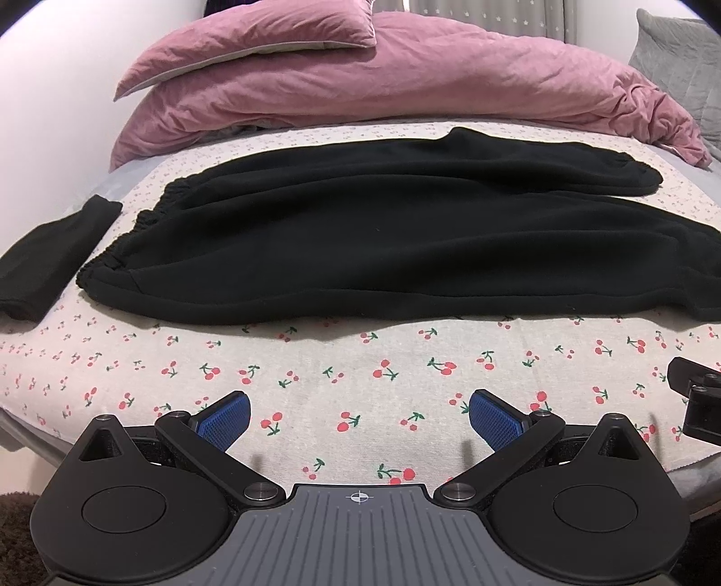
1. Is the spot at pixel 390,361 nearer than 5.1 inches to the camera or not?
No
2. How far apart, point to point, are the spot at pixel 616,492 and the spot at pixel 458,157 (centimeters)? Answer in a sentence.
The spot at pixel 616,492 and the spot at pixel 458,157 are 43.1 centimeters apart.
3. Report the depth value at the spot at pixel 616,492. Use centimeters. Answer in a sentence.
The camera sees the spot at pixel 616,492 at a depth of 4.7 centimeters.
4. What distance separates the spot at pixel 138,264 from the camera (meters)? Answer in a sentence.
Looking through the camera, the spot at pixel 138,264 is about 0.291 meters away.
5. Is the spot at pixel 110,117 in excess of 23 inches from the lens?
Yes
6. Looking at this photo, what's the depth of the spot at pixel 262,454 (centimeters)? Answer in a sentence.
Relative to the camera, the spot at pixel 262,454 sits at a depth of 15.9 centimeters.
